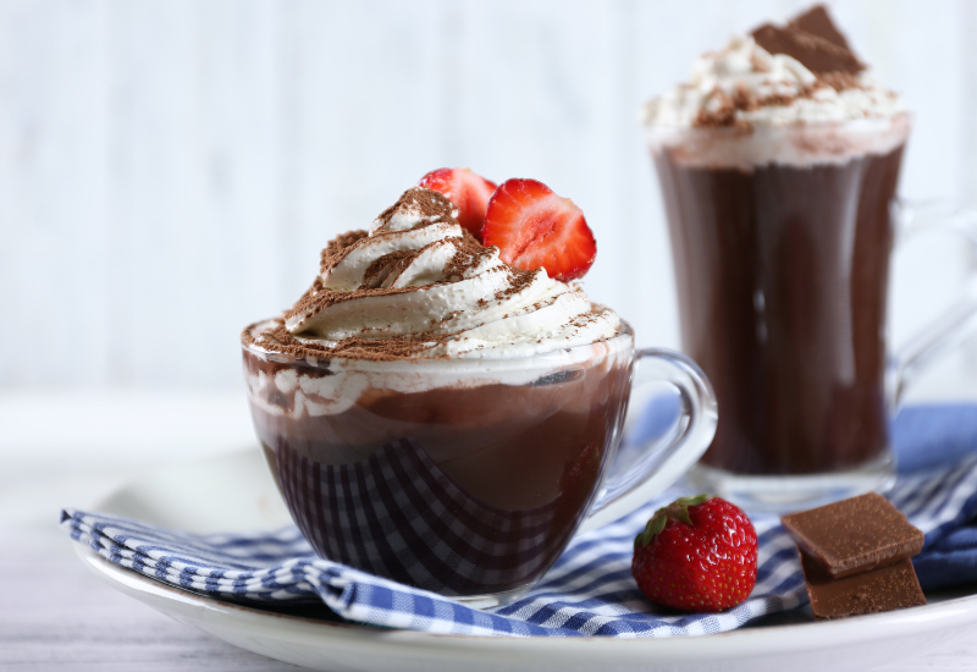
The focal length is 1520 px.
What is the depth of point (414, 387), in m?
0.339
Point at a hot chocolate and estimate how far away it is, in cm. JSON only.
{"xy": [785, 242], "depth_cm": 45.6}
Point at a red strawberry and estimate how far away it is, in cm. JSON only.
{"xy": [696, 555], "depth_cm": 36.7}
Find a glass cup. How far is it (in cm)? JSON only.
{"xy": [465, 455], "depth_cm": 34.9}
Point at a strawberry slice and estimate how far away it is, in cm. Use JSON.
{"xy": [539, 230], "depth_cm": 37.6}
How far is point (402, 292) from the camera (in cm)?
35.5
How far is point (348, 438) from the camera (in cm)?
35.0
